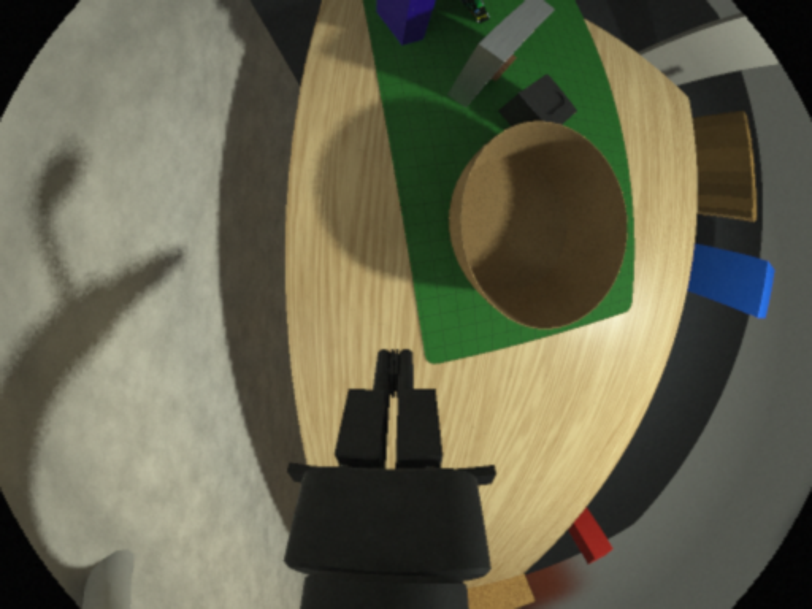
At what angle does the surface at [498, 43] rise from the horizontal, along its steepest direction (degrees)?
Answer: 0°
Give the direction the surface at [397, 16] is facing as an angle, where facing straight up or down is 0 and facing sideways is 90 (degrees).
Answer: 90°
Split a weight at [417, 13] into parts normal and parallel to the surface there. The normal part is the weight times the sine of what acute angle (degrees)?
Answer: 0°
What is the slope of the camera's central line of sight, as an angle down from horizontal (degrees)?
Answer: 73°
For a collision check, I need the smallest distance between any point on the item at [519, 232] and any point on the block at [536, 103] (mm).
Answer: 11 mm
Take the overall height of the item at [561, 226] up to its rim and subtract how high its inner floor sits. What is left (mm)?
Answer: 105 mm
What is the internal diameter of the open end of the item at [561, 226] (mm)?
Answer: 222 mm
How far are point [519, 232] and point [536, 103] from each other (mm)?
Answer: 176 mm
